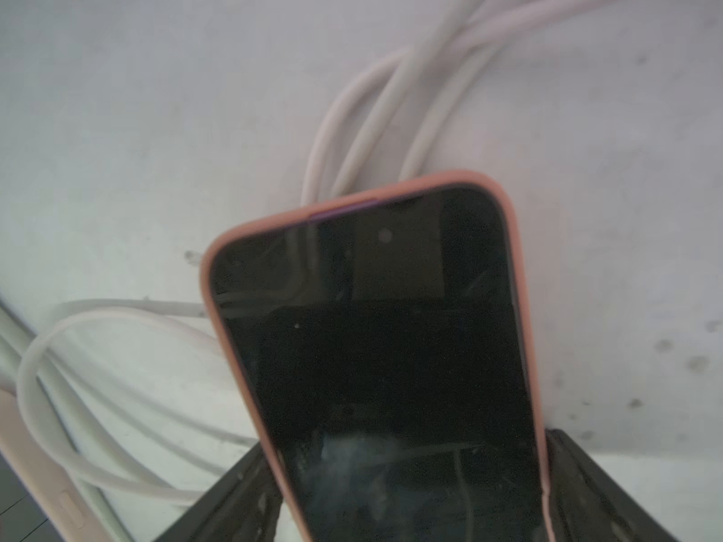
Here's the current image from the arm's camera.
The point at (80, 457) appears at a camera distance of 14 cm.
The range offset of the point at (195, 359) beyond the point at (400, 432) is 3 cm.
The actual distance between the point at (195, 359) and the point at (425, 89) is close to 10 cm.
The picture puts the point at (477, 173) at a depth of 6 cm.
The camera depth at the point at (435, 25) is 6 cm.
